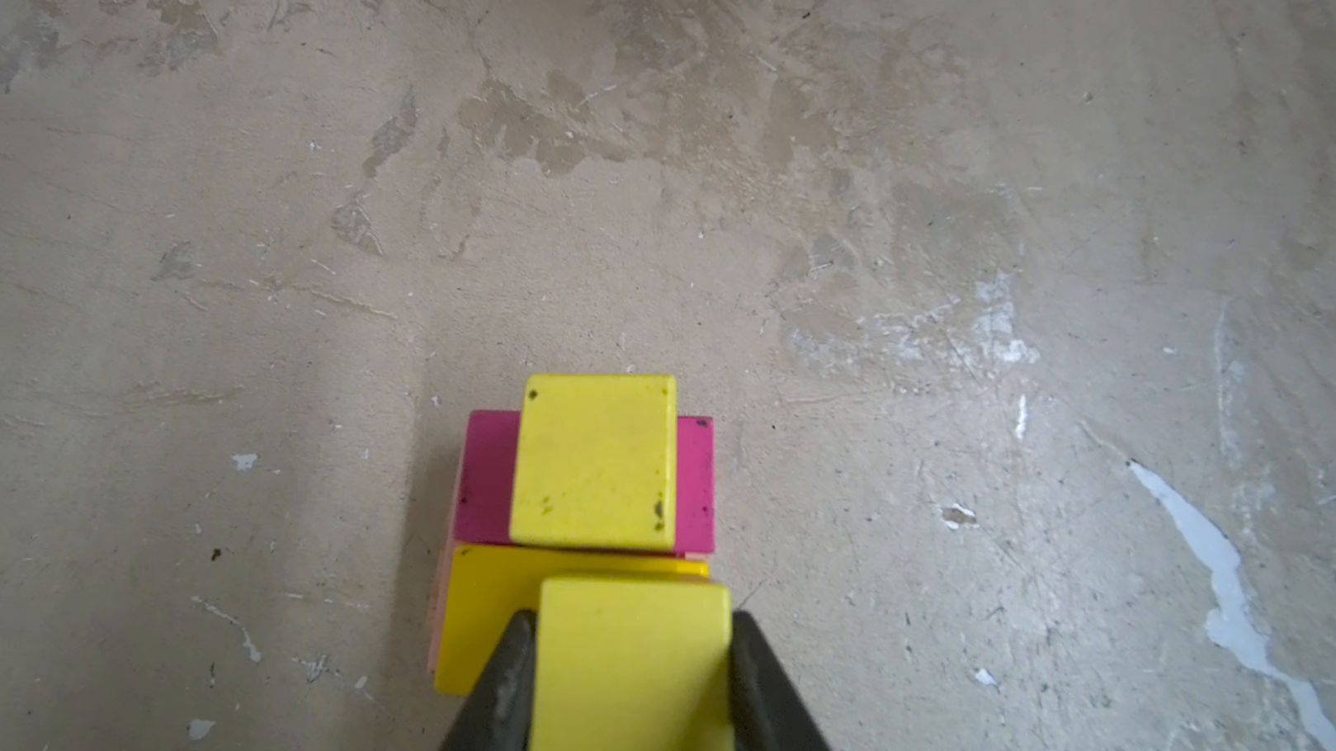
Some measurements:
Operator: Which is at a greater distance from the camera, the yellow-green block seen at [597, 428] or the yellow brick seen at [493, 587]?
Robot: the yellow brick
Operator: How wide is the yellow-green block seen at [597, 428] from the gripper's point of view?
Robot: 2.9 cm
